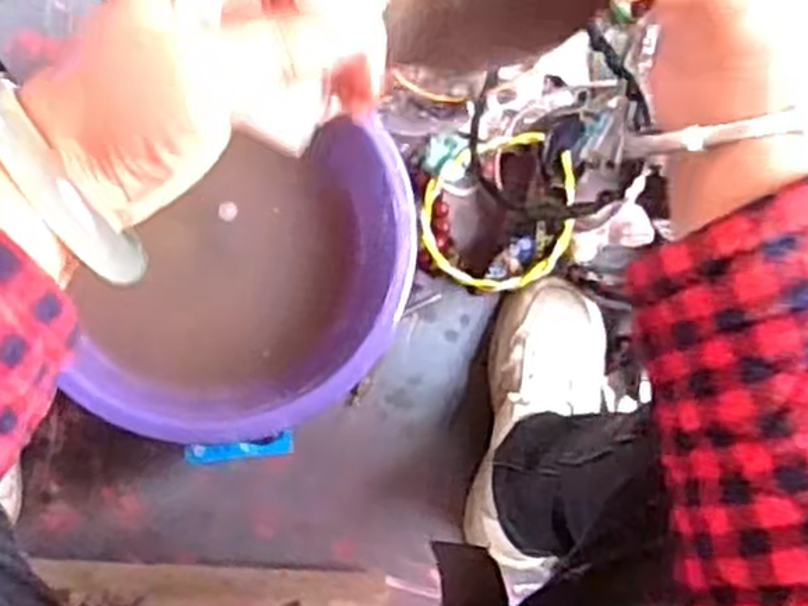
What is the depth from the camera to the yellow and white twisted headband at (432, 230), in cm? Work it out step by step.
Edge pixels: (512, 136), (511, 292)
Actual span parallel to the image plane ≈ 12.6 cm
Apparent span = √((512 − 511)² + (292 − 136)²) = 156 px
Focal length ≈ 980 px
Distance = focal length × actual span / apparent span = 980 × 12.6 / 156 = 79.2 cm
